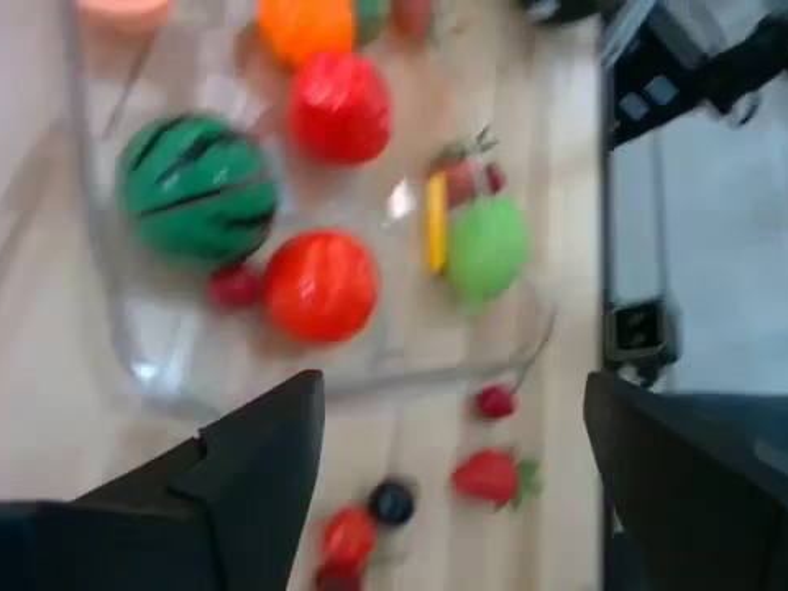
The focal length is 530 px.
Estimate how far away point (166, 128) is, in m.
0.20
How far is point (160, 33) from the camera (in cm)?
25.9
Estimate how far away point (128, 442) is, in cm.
21.1
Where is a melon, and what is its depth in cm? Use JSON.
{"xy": [199, 186], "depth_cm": 19.5}
